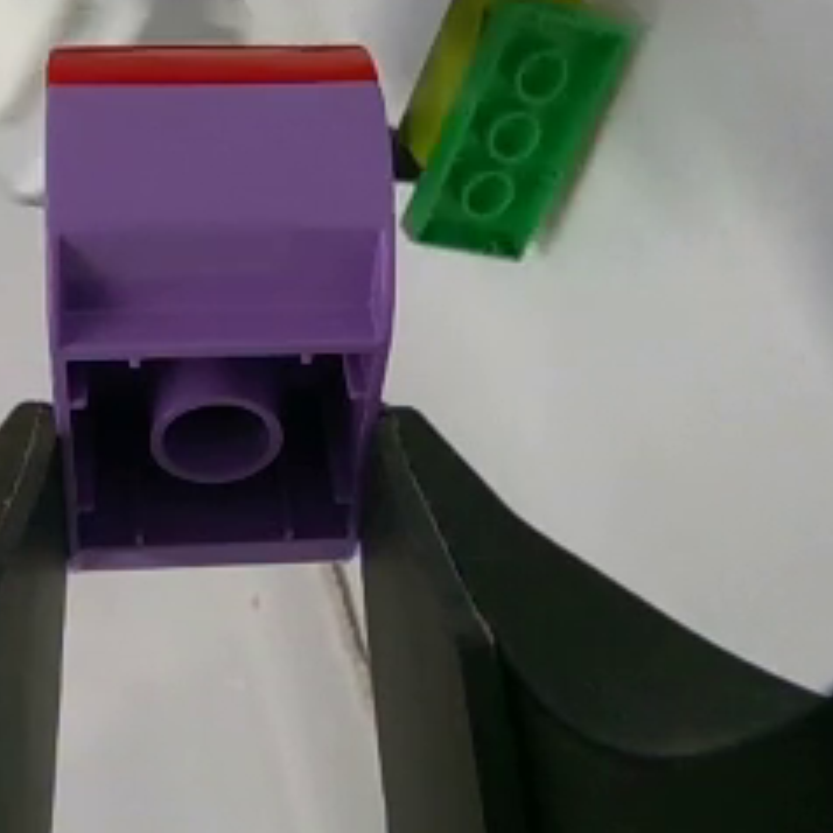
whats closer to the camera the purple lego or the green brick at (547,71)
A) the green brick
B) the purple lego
B)
